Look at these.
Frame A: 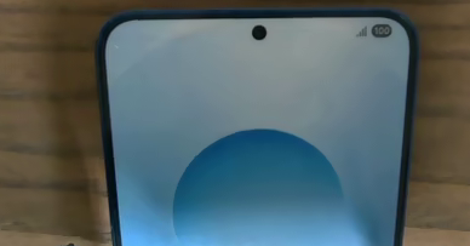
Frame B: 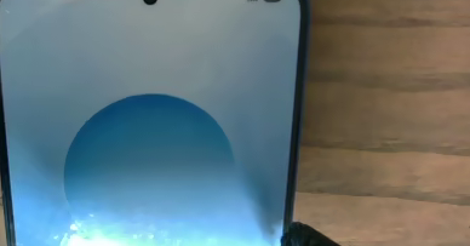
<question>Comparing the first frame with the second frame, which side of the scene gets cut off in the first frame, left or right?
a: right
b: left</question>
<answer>a</answer>
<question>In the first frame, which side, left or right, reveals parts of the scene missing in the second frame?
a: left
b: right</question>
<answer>a</answer>
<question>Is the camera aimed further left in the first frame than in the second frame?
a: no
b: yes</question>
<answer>b</answer>
